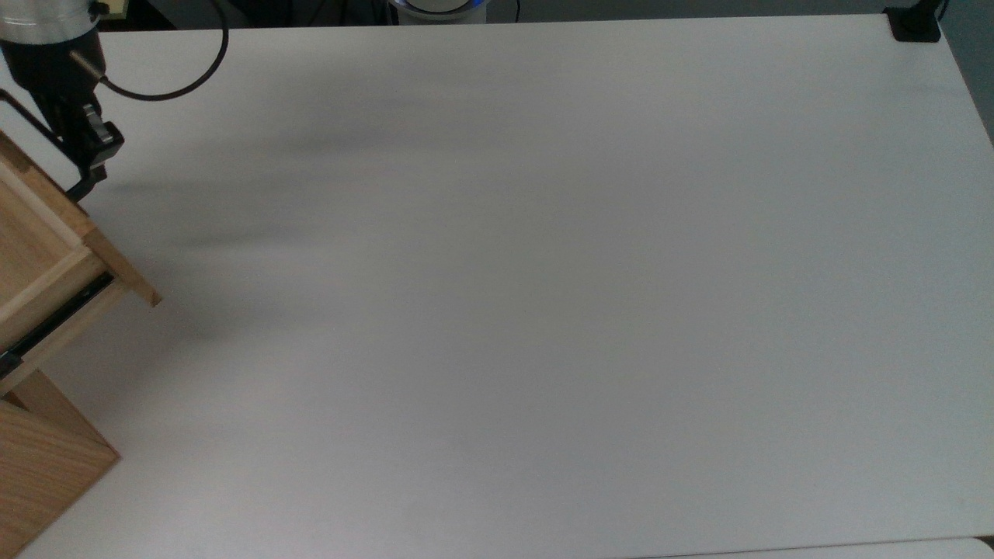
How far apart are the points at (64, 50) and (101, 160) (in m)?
0.113
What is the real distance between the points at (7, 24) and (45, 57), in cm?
3.6
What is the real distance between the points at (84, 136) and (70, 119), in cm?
2.8
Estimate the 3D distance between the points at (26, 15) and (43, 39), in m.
0.021
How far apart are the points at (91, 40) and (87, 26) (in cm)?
2.3
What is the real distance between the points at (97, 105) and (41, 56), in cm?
6.4
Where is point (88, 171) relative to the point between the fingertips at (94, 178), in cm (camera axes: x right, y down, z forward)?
0.6, -0.3, -2.1
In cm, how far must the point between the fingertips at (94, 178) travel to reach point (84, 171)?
2.5
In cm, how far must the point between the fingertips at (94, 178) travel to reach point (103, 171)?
2.5
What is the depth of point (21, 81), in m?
0.577
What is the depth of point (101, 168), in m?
0.688
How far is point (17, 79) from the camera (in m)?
0.578
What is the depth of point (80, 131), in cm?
63.1
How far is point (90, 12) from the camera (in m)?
0.562
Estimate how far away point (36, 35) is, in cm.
53.8
